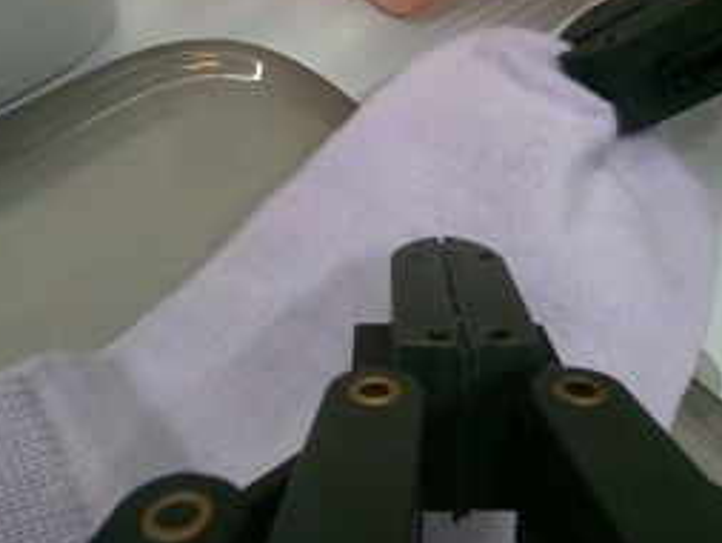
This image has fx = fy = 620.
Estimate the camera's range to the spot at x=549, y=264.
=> 109 millimeters.
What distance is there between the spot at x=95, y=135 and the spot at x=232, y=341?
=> 64 millimeters.
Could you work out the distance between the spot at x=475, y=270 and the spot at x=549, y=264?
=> 31 millimeters.
